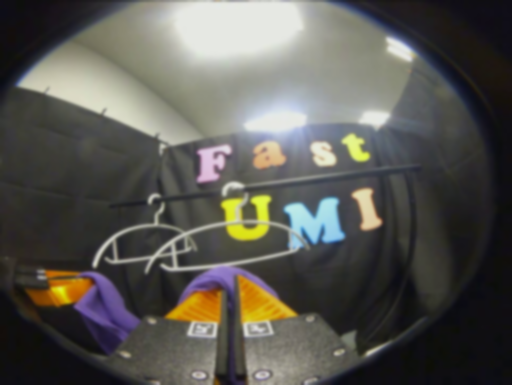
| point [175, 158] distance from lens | 124.8 cm |
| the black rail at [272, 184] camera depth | 35.1 cm |
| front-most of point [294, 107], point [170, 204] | point [170, 204] |
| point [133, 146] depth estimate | 97.3 cm |
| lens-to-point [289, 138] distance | 123.2 cm |
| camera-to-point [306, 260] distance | 87.5 cm |
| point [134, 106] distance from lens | 155.1 cm |
